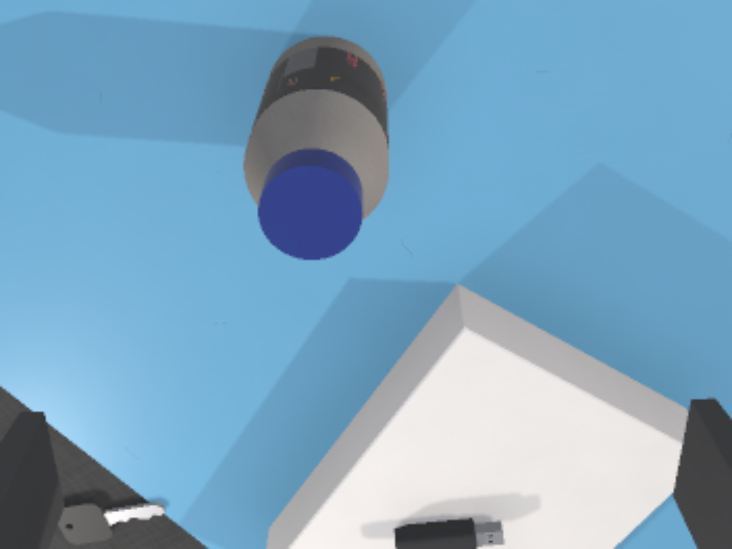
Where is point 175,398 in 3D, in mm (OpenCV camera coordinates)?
(-89, 58, 425)

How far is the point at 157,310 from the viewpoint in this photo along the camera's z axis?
401 mm

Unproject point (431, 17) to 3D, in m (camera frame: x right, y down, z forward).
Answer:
(0.024, -0.094, 0.337)

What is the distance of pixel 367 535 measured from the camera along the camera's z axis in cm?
41.8

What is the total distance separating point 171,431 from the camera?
1.426ft

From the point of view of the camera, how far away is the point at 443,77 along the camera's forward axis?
348 mm

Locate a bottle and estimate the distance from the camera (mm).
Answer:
[319, 146], 267 mm

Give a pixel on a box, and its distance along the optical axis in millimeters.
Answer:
(483, 458), 395 millimeters

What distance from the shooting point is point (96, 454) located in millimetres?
442

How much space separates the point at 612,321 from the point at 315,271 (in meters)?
0.131

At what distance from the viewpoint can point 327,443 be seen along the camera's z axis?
1.436 feet

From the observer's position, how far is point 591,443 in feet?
1.281

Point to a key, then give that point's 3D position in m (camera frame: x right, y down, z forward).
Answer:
(100, 520), at (-0.135, 0.125, 0.460)

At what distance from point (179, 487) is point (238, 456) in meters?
0.037

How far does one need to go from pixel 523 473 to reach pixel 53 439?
8.82 inches

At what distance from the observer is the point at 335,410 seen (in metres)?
0.428

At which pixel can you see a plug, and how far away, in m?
(446, 537), 0.403 m
